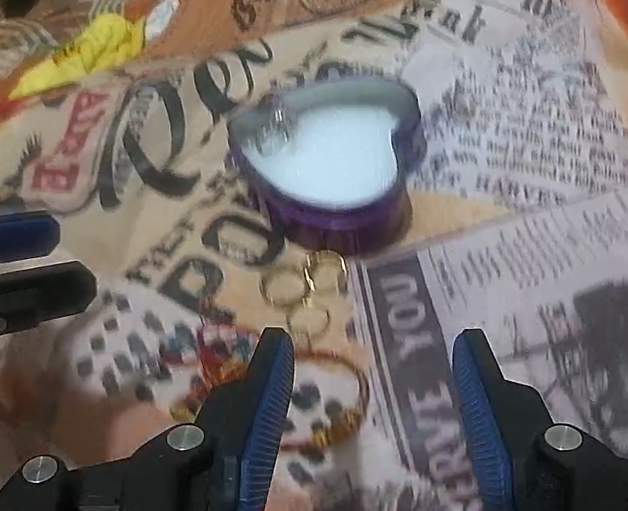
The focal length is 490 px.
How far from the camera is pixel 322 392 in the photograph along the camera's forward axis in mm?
189

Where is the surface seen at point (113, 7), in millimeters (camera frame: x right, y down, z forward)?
(-423, -493, 863)

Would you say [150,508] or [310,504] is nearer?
[150,508]

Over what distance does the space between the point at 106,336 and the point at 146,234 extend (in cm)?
7.5

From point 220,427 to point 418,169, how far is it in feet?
0.663

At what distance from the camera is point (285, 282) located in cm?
22.7

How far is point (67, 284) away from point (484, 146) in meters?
0.216

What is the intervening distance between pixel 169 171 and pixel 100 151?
0.069 m

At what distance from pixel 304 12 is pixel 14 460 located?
50.7 cm

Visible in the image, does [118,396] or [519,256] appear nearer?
[118,396]

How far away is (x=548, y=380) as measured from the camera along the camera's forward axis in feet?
0.570

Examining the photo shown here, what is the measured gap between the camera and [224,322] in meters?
0.213

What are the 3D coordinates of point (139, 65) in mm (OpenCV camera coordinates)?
(-201, -209, 506)

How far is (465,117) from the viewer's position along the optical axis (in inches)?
10.53

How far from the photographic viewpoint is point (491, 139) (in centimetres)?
25.6

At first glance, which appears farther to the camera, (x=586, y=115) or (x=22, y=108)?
(x=22, y=108)

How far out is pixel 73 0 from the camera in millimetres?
930

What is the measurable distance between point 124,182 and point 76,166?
1.63 inches

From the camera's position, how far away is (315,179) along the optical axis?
231 mm

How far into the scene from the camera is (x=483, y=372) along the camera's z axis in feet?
0.323

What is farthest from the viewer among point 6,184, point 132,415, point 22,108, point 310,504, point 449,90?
point 22,108

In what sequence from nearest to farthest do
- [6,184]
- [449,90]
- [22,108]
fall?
[449,90] < [6,184] < [22,108]

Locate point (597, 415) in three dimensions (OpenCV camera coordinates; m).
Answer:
(0.106, 0.063, 0.160)
